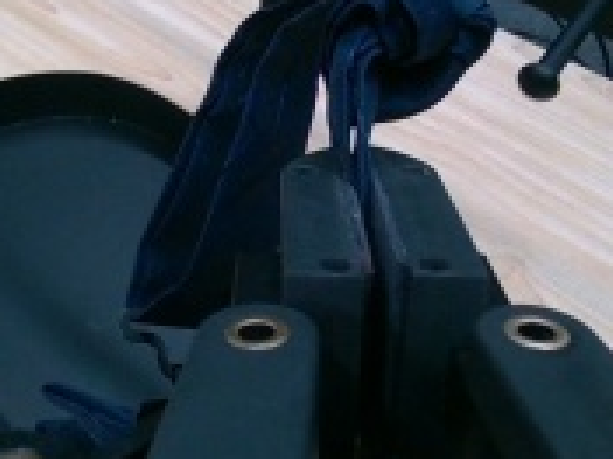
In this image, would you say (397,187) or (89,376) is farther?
(89,376)

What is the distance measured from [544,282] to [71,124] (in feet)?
0.795

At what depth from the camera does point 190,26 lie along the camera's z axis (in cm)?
45.1

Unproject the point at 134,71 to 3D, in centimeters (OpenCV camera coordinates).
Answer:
(-9.6, -8.9, 42.0)

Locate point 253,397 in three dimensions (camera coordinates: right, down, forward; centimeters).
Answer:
(-0.5, 1.4, 6.6)

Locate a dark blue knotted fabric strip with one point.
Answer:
(274,85)

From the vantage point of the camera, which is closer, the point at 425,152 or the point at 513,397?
the point at 513,397

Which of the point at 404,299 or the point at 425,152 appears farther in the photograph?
the point at 425,152

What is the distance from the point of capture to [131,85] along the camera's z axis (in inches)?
14.32

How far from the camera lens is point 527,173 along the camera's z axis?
387 mm

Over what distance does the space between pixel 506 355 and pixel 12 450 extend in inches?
1.74

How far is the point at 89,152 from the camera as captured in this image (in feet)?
1.224

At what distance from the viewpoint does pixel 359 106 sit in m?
0.117

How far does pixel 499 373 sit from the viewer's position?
0.070 meters

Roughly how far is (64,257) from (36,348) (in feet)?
0.150

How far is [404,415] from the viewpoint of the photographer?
0.282ft

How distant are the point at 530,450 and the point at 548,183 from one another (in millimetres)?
340

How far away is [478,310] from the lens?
0.268 ft
